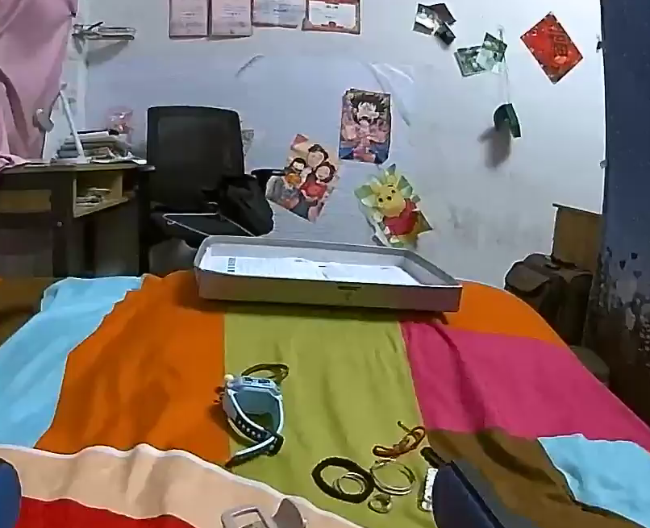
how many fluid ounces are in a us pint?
there are 16 us fluid ounces in a us pint.
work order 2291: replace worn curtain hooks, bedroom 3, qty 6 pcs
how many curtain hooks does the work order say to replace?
the work order says to replace 6 pcs.
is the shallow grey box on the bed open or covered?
it's open at the top, so you can see the white papers inside.
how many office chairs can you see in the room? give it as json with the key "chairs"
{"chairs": 1}
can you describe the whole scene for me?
it's a bedroom seen from over a bed with a colorful striped cover, with a watch, some bands and rings, and a shallow grey box lying on it. behind the bed there's a desk with a stack of books and a black chair. the pale wall at the back has papers, cartoon pictures and a red diamond-shaped decoration on it.
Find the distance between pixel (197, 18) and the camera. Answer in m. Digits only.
2.24
